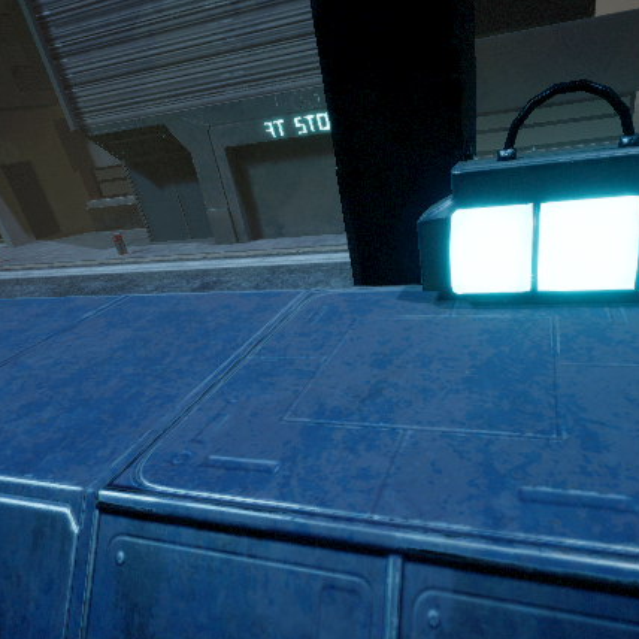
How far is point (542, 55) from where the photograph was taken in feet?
36.6

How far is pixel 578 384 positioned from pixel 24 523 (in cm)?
129

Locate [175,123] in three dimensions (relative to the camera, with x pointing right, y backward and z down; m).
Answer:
(-3.20, -12.05, -4.37)

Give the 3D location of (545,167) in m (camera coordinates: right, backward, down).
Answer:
(0.64, -1.35, -0.42)

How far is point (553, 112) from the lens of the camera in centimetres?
1187

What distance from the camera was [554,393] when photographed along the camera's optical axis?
1.02 m

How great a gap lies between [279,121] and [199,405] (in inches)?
419

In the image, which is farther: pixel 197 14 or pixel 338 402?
pixel 197 14

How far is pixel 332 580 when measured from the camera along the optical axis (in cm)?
78

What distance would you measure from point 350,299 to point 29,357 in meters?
1.19

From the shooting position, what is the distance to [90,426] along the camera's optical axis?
130 cm

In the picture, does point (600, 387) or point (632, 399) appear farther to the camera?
point (600, 387)

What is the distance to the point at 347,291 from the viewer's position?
1.91 m

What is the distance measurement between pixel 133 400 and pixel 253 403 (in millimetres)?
376

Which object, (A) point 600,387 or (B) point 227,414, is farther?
(B) point 227,414

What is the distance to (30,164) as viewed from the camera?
19.0m

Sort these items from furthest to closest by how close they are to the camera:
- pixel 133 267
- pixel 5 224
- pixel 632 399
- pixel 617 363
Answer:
pixel 5 224
pixel 133 267
pixel 617 363
pixel 632 399

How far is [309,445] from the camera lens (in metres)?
1.03

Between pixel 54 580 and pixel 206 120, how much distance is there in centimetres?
1190

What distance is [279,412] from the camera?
1.18m

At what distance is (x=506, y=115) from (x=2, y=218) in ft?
53.6

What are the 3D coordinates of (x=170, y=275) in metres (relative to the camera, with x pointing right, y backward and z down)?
(-3.18, -11.08, -0.87)

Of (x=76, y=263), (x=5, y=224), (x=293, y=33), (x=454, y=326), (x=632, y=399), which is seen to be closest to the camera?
(x=632, y=399)
